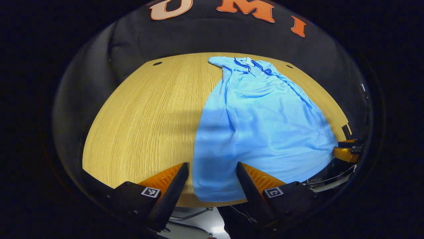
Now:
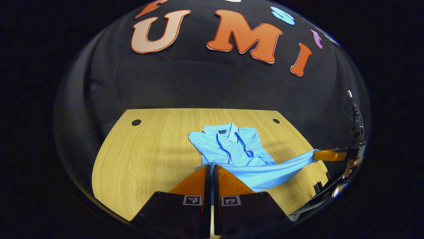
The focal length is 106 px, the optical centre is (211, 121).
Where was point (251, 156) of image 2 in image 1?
[269, 73]
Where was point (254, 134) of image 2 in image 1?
[269, 64]
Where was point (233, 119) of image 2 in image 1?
[248, 57]
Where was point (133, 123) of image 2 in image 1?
[154, 64]
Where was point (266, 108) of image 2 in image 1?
[277, 56]
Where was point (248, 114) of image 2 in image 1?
[261, 58]
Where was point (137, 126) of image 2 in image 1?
[158, 65]
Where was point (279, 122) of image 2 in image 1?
[292, 67]
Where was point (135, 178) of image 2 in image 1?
[153, 90]
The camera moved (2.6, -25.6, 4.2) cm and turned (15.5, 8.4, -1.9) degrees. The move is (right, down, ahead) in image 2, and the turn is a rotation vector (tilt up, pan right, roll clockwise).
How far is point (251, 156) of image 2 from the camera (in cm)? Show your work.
Same point in image 1: (269, 73)
Lens distortion: too large to triangulate
Depth ≈ 37.0 cm
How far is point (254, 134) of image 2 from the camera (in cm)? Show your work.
Same point in image 1: (269, 64)
Lens distortion: too large to triangulate
Depth ≈ 47.9 cm
